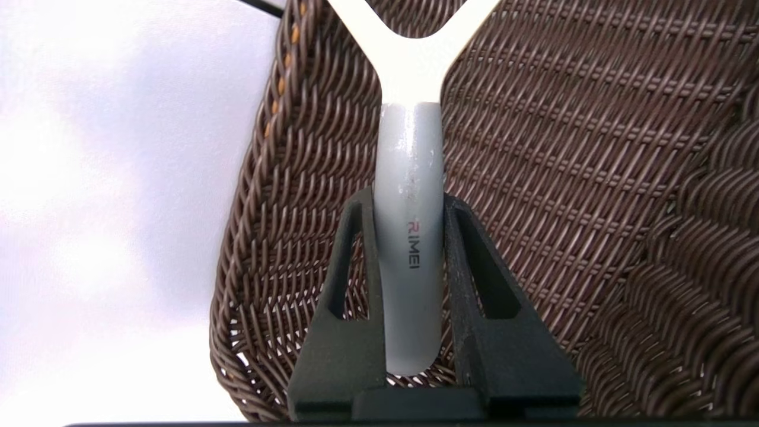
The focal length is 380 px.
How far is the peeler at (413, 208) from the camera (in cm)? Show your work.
True size ~ 12.4 cm
Endpoints: (413, 38), (413, 374)
Size in pixels = 374 - 38 = 336 px
Distance = focal length * true size / size in pixels = 380 * 12.4 / 336 = 14.0 cm
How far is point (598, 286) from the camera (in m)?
0.184
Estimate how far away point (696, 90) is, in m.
0.159
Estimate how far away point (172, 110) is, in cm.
15.7
